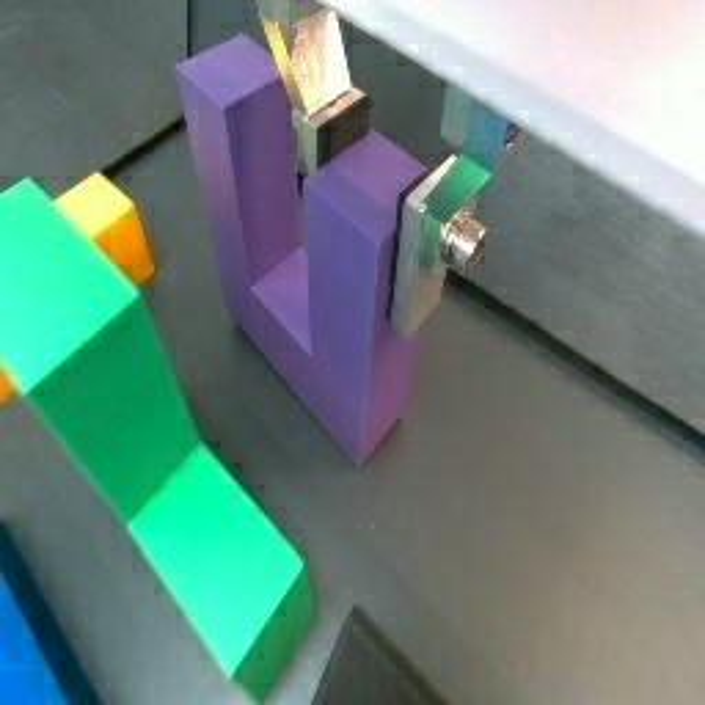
How far does the camera sit from the green block at (139, 442) in mm? Tell me briefly.
=> About 126 millimeters from the camera.
What's the camera's distance to pixel (39, 370) in mm? Tell me briefly.
=> Depth: 96 millimeters.
